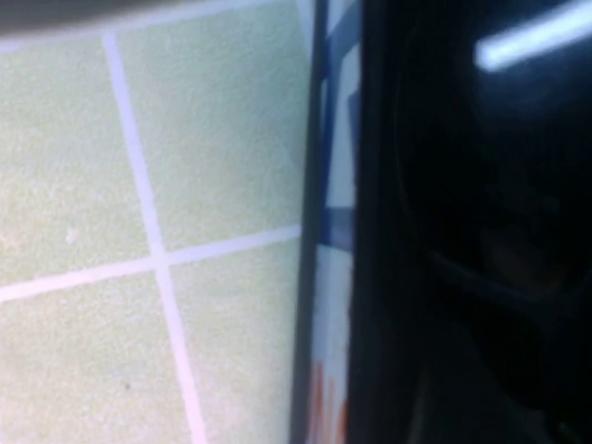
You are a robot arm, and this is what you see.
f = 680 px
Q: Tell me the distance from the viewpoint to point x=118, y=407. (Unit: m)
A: Looks like 0.136 m.
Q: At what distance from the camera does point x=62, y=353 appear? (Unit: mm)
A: Roughly 135 mm from the viewpoint.
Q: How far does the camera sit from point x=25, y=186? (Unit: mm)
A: Estimated at 134 mm.
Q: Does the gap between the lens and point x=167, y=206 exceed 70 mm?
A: Yep
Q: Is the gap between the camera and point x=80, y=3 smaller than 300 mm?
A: Yep
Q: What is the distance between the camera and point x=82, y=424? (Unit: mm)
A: Maybe 135 mm.
